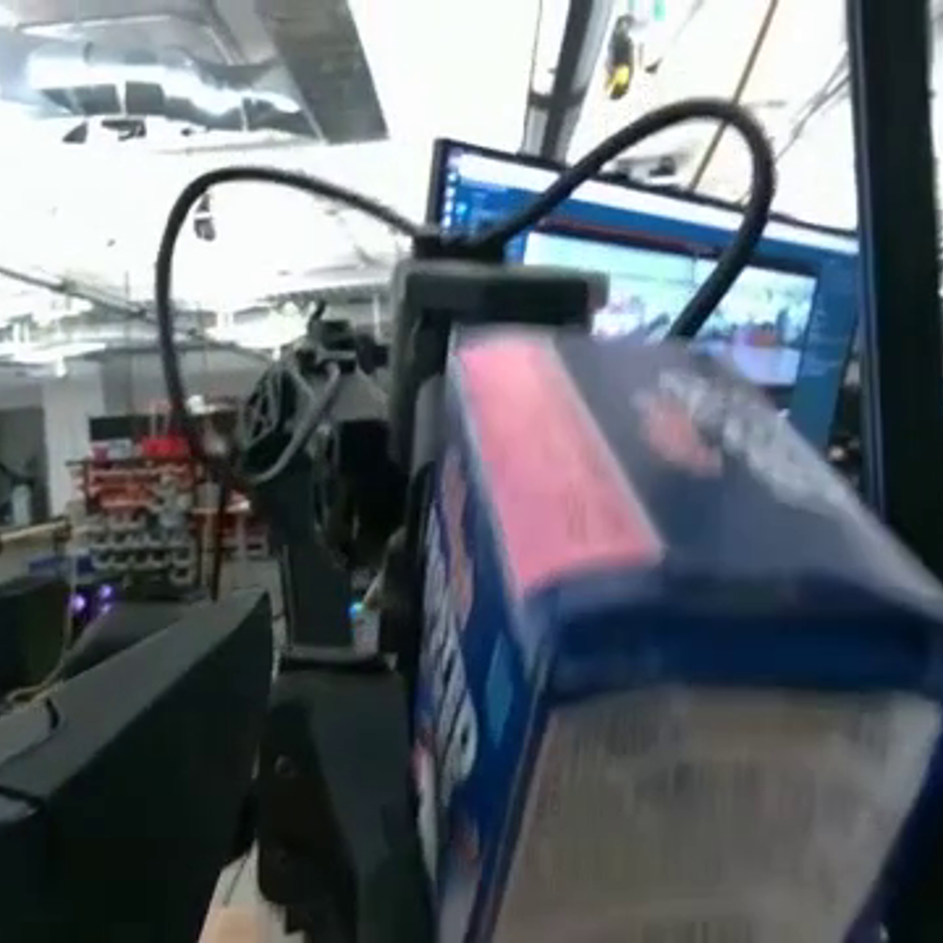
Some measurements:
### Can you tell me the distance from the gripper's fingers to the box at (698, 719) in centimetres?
4.1 centimetres

